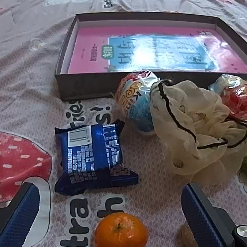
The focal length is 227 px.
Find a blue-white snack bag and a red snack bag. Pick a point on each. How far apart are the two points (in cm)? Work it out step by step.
Blue-white snack bag: pixel (92, 156), depth ≈ 18.4 cm
Red snack bag: pixel (240, 97), depth ≈ 19.6 cm
Difference in the image plane ≈ 15.3 cm
Depth difference = 19.6 - 18.4 = 1.2 cm
Total distance = √(difference in the image plane² + depth difference²) = √(15.3² + 1.2²) = 15.3 cm
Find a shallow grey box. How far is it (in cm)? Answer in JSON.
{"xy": [71, 87], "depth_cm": 26.6}
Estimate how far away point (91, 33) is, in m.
0.400
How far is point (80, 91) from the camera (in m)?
0.271
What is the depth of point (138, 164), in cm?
20.2
